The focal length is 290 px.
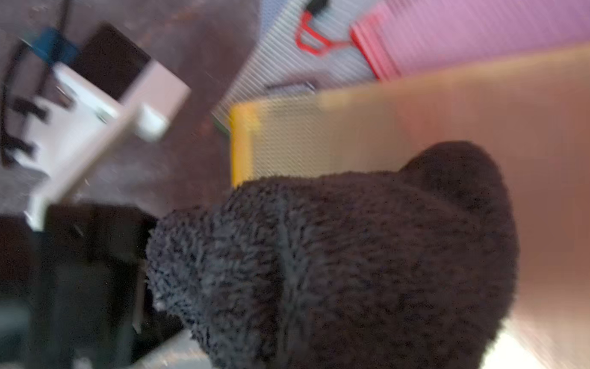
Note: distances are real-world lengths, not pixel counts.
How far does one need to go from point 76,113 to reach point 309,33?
0.503 ft

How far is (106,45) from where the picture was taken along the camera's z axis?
14.6 cm

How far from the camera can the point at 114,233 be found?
0.358 feet

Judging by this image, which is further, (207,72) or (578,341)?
(207,72)

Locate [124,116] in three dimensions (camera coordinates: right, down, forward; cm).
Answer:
(-8.1, -2.9, 14.0)

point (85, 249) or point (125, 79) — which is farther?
point (125, 79)

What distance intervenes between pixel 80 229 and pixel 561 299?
0.22 m

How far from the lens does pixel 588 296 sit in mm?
138

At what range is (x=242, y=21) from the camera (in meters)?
0.24

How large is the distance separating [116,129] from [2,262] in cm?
6.5

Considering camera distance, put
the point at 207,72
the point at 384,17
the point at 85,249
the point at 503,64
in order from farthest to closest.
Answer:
the point at 207,72 > the point at 384,17 > the point at 503,64 > the point at 85,249

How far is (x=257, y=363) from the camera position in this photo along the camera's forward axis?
0.06 m

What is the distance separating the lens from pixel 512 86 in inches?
6.41

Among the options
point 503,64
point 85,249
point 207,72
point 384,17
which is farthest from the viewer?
point 207,72

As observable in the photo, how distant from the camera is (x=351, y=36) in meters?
0.20

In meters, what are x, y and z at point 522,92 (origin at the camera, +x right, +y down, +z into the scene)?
(0.125, -0.047, 0.161)

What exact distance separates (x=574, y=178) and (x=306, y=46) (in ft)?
0.57

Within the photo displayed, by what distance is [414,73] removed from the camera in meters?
0.18

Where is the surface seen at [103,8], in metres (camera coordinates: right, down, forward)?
(-0.194, -0.164, 0.303)

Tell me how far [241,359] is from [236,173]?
0.551 feet

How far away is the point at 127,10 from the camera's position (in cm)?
29.0

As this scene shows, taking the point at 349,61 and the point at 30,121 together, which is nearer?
the point at 30,121
